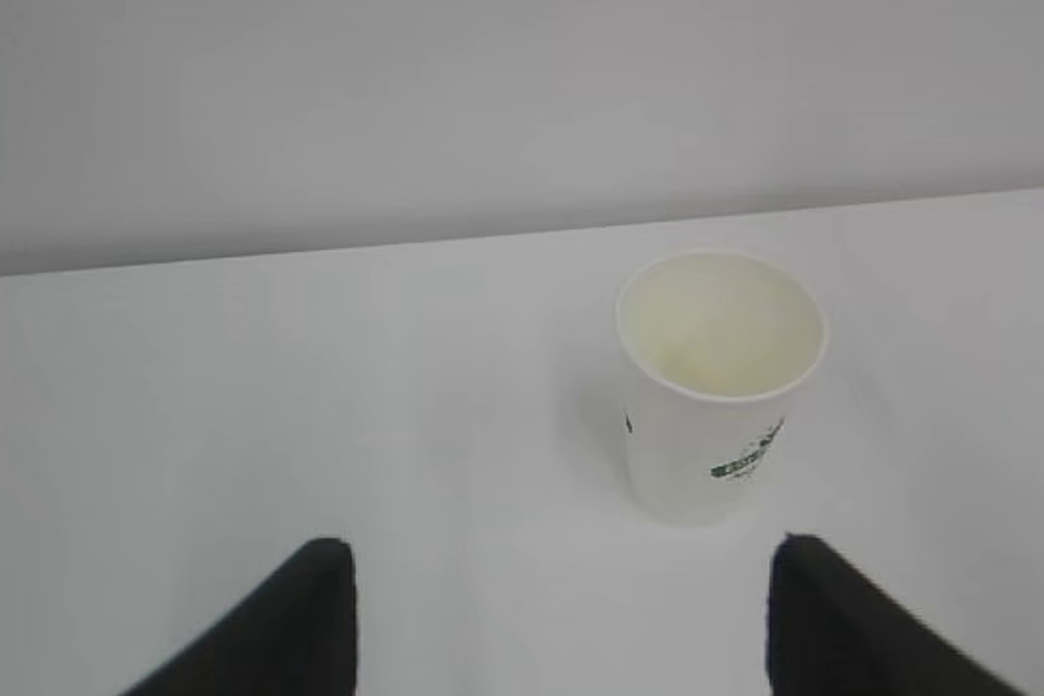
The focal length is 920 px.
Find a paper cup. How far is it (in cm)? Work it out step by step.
Location: (723, 335)
Edge pixels: (715, 252), (735, 507)
Apparent span = √((735 - 715)² + (507 - 252)²) = 256 px
Real span ≈ 12.0 cm
Distance = focal length · real span / apparent span = 920 · 12.0 / 256 = 43.1 cm
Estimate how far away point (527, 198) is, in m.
0.594
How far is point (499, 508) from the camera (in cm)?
45.1
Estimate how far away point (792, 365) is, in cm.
38.3
